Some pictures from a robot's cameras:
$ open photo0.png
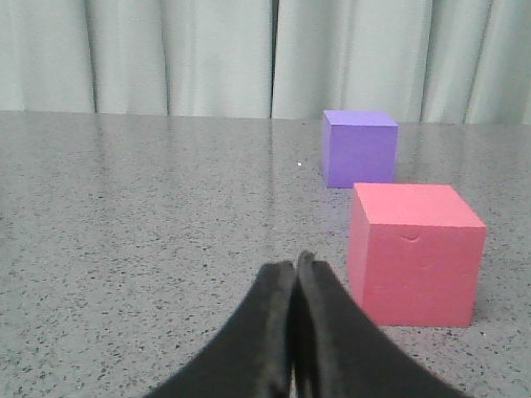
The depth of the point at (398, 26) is 66.5 centimetres.
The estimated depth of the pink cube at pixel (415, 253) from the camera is 25.9 centimetres.
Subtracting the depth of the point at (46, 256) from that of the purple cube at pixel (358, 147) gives 10.8 centimetres.
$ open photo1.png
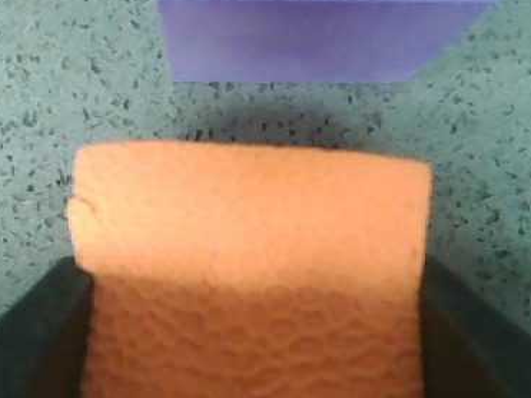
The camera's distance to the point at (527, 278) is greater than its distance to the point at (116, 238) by 7.4 centimetres.
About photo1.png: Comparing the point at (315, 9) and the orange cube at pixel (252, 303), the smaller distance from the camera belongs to the orange cube at pixel (252, 303).
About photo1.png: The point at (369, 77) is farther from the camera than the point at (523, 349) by 8.6 centimetres.
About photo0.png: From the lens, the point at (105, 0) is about 67.1 centimetres away.
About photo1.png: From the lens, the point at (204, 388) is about 10.1 centimetres away.
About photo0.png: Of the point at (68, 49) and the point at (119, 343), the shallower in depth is the point at (119, 343).
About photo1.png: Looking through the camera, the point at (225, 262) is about 10.4 centimetres away.
